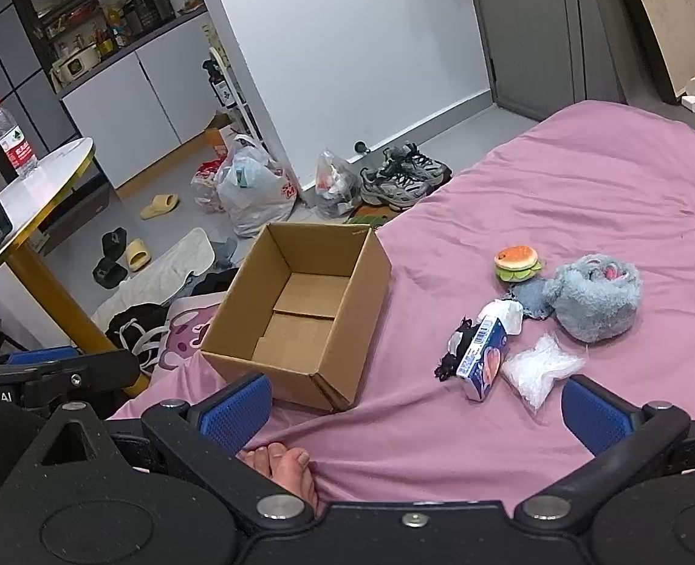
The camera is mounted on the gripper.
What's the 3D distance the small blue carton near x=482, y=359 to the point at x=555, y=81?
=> 1.41 metres.
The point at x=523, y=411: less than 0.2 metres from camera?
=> No.
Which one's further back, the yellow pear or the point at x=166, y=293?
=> No yellow pear in view.
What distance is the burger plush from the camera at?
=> 0.48 metres.
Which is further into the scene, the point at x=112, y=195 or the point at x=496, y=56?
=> The point at x=112, y=195.
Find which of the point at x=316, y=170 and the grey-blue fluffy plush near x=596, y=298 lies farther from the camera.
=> The point at x=316, y=170.
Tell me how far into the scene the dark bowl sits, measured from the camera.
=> No dark bowl in this image.
